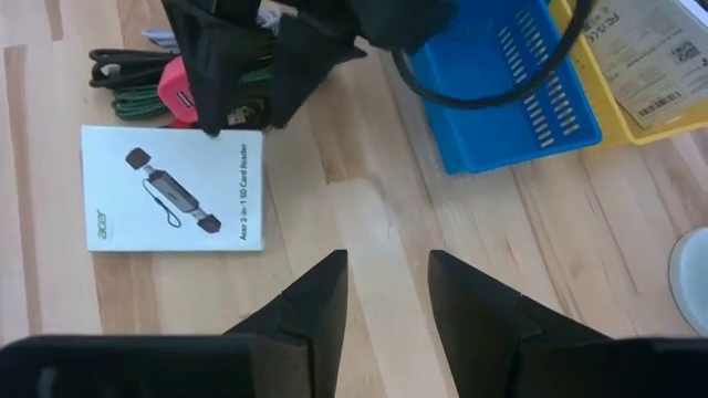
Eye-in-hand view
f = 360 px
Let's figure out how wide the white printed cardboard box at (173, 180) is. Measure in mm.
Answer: 82 mm.
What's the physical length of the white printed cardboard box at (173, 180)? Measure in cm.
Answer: 11.5 cm.
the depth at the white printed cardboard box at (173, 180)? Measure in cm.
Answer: 24.3 cm.
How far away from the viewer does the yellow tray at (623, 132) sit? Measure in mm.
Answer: 269 mm.
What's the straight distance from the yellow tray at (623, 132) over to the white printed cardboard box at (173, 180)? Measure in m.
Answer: 0.330 m.
